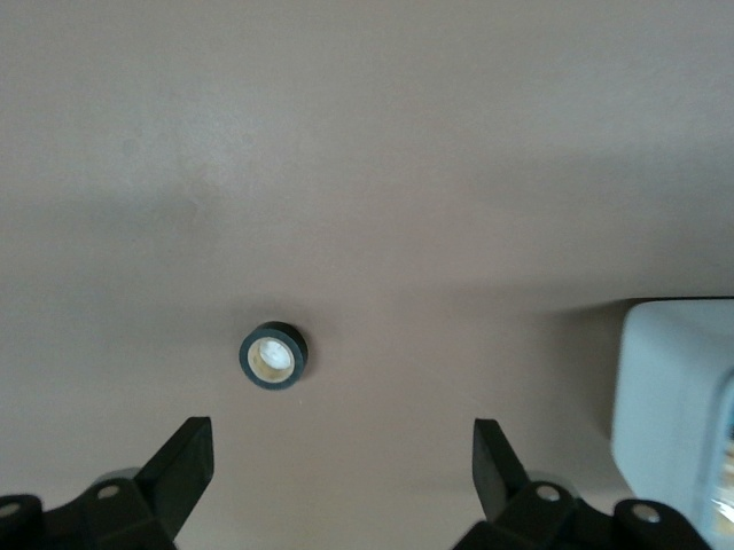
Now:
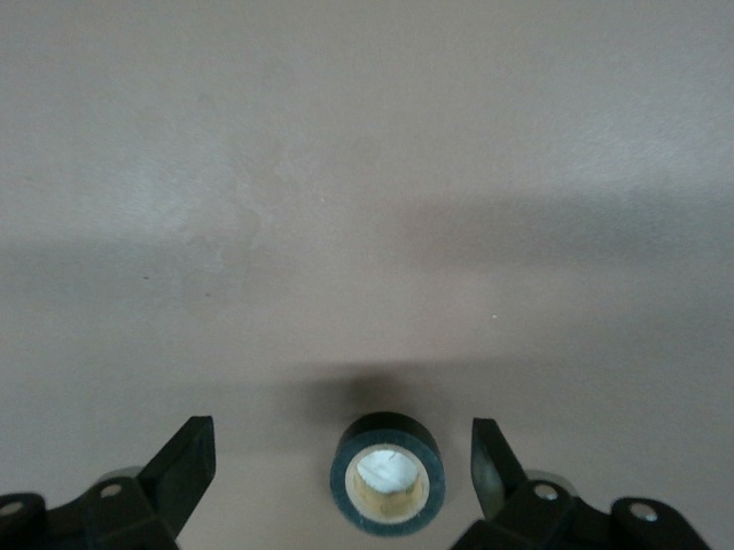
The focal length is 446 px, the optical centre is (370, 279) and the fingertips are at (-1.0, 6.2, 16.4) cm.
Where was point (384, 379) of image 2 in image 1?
[277, 302]
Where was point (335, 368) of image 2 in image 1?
[250, 295]
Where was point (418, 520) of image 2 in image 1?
[289, 381]
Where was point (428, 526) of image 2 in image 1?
[294, 384]
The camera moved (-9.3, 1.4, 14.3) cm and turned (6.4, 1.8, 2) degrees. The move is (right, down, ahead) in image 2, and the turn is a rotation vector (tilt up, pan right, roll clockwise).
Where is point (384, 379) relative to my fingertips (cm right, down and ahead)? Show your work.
In image 1: (277, 302)
Lens distortion: small
With the camera's turn undone = (277, 302) rotated by (-6.4, -1.8, -2) degrees = (263, 356)
Shift in x = 263 - 384 = -121 px
Pixels from centre = 263 - 370 = -107 px
Depth = (focal length × move right - pixels from centre × move ahead) / shift = (446 × (-9.3) - (-107) × 14.3) / (-121) = (-4147.8 - (-1530.1)) / (-121) = -2617.7 / (-121) = 21.6 cm
Right of the camera = (x - centre x) × depth / focal length = (384 - 370) × 21.6 / 446 = 0.7 cm
Down from the camera = (y - centre y) × depth / focal length = (379 - 279) × 21.6 / 446 = 4.8 cm
From the fingertips = (right, down, depth) - fingertips = (0.7, 4.8, 21.6) - (-1.0, 6.2, 16.4) = (1.7, -1.4, 5.2) cm
Between the fingers? no
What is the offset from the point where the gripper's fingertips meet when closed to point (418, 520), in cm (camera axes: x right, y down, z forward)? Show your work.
In image 1: (289, 381)
Lens distortion: small
With the camera's turn undone = (289, 381) rotated by (-6.4, -1.8, -2) degrees = (276, 439)
Shift in x = 276 - 418 = -142 px
Pixels from centre = 276 - 370 = -94 px
Depth = (focal length × move right - pixels from centre × move ahead) / shift = (446 × (-9.3) - (-94) × 14.3) / (-142) = (-4147.8 - (-1344.2)) / (-142) = -2803.6 / (-142) = 19.7 cm
Right of the camera = (x - centre x) × depth / focal length = (418 - 370) × 19.7 / 446 = 2.1 cm
Down from the camera = (y - centre y) × depth / focal length = (520 - 279) × 19.7 / 446 = 10.6 cm
From the fingertips = (right, down, depth) - fingertips = (2.1, 10.6, 19.7) - (-1.0, 6.2, 16.4) = (3.1, 4.4, 3.3) cm
Between the fingers? no
